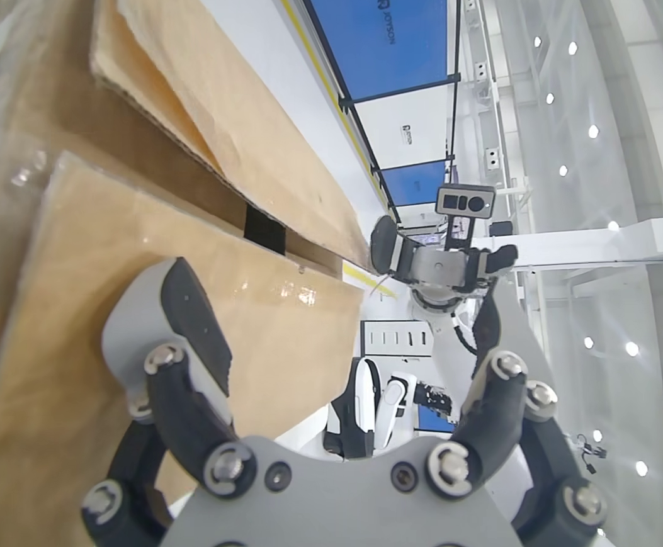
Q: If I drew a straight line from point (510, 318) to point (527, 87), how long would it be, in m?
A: 7.117 m
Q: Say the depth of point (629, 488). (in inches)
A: 151.2 in
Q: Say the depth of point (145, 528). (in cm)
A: 6.5 cm
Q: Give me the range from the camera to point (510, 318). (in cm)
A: 9.4 cm
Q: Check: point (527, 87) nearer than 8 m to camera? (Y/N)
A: Y
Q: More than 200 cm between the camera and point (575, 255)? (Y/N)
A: Y
